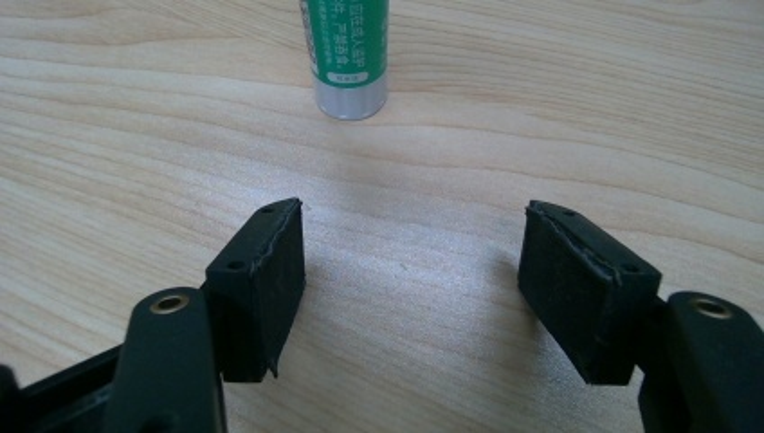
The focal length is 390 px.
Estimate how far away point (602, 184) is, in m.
0.12
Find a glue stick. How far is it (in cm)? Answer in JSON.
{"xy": [346, 22], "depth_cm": 10.2}
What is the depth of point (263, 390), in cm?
9.2
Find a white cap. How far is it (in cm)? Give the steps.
Position in the image: (348, 103)
Edges: (316, 99), (387, 95)
Size in pixels = √((387 − 316)² + (99 − 95)²) = 71 px
Real size ≈ 2.3 cm
Depth = focal length × real size / size in pixels = 390 × 2.3 / 71 = 12.6 cm
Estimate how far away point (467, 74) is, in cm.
14.5
